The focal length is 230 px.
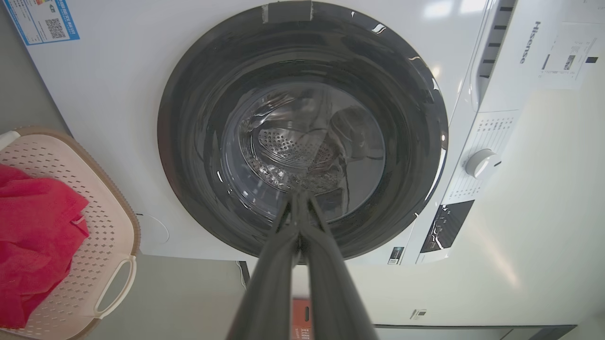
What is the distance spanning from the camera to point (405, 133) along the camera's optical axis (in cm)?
41.0

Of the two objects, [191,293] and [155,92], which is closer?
[155,92]

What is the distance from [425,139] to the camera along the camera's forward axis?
40.9 cm

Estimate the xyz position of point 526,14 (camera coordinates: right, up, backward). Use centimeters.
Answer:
(34.5, 25.7, -33.6)

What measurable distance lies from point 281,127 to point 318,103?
9.1 cm

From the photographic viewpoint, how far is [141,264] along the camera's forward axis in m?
0.69

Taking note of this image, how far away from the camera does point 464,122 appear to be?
43.5cm

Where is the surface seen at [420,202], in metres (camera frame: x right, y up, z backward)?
(0.231, -0.046, -0.457)

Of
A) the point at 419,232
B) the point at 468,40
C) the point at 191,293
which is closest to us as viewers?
the point at 468,40

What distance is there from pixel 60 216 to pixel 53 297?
15.2cm

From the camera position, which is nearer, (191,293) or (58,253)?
(58,253)

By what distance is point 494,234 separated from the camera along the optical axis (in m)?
0.68

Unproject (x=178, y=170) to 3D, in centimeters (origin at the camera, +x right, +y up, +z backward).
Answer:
(-24.6, 1.8, -44.9)

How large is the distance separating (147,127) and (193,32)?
20.2 centimetres

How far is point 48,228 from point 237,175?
33.0 cm

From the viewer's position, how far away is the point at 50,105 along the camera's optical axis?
428 mm

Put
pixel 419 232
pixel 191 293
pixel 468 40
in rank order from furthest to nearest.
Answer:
pixel 191 293 > pixel 419 232 > pixel 468 40

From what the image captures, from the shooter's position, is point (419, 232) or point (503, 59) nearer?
point (503, 59)

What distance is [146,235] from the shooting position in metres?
0.61

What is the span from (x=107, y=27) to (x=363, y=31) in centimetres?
40.6

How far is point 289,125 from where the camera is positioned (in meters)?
0.47

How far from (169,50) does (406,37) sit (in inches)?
14.96

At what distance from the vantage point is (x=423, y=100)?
382mm
